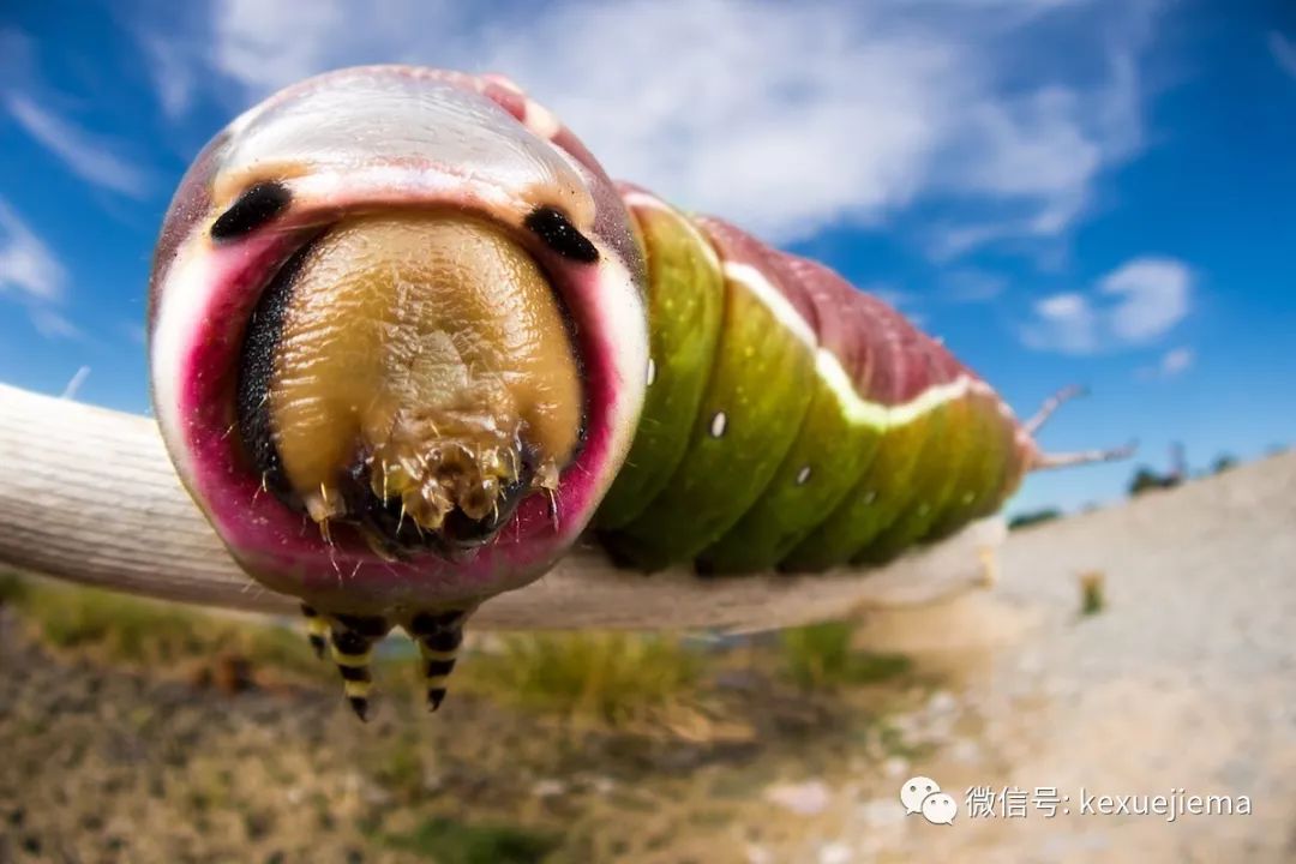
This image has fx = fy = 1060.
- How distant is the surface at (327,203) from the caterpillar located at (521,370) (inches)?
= 0.3
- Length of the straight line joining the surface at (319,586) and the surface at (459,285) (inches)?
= 0.5
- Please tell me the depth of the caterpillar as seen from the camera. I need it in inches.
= 1.3
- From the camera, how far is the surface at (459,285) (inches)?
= 1.3
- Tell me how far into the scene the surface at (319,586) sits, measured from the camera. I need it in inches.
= 1.5
